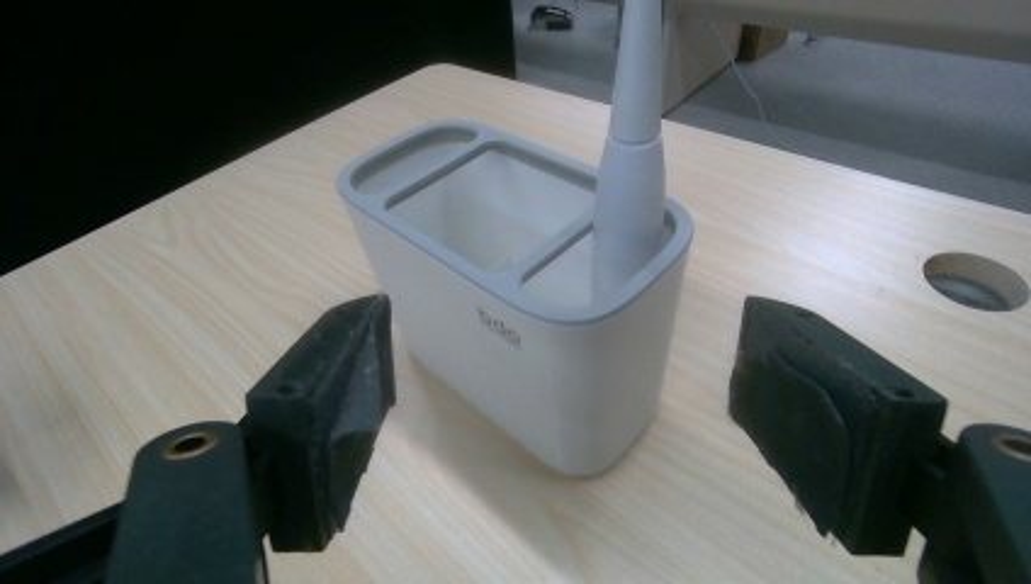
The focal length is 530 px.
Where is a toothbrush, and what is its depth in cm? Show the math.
Position in the image: (631, 173)
Edges: (604, 149), (662, 153)
Size in pixels = √((662 − 604)² + (153 − 149)²) = 58 px
Actual size ≈ 1.7 cm
Depth = focal length × actual size ÷ size in pixels = 530 × 1.7 ÷ 58 = 15.5 cm
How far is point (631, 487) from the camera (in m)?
0.24
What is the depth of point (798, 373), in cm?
7.9
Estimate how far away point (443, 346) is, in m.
0.24
